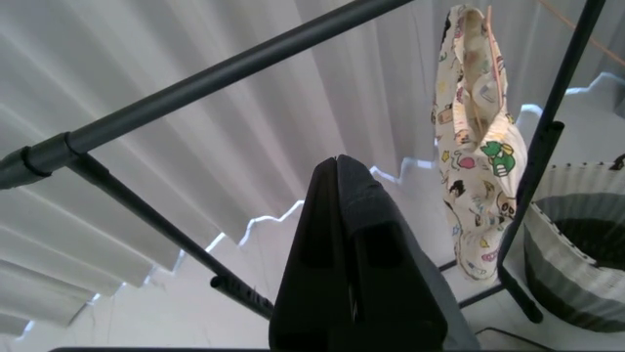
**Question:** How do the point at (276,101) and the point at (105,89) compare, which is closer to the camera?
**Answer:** the point at (105,89)

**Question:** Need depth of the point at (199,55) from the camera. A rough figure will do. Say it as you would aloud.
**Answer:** nine hundred twelve millimetres

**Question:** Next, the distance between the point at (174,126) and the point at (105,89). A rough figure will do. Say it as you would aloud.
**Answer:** two hundred twenty-two millimetres

